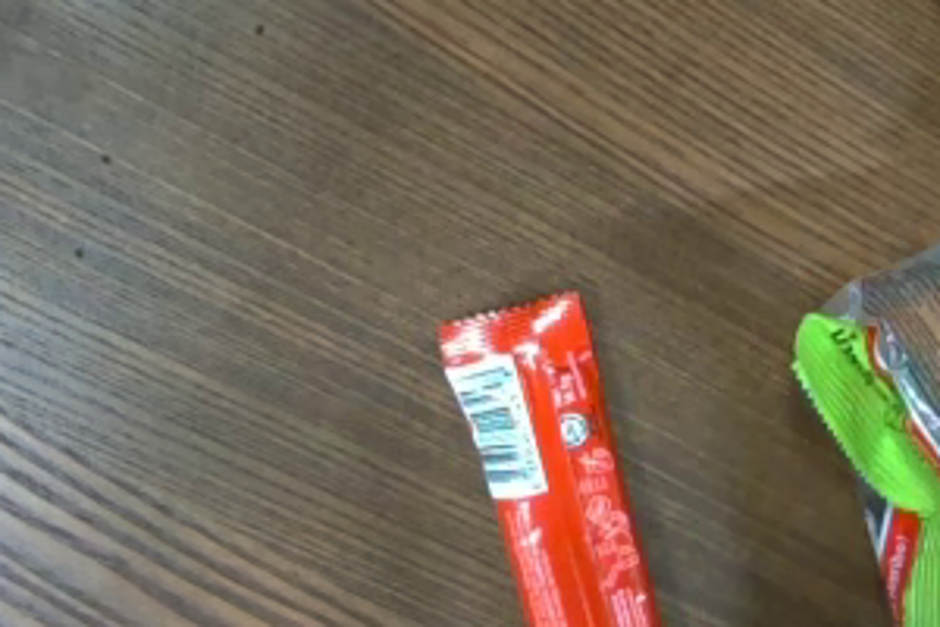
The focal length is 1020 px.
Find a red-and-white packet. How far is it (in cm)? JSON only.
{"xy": [515, 352], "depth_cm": 24.1}
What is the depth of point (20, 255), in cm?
22.9
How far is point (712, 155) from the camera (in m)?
0.25
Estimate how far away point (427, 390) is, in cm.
24.1
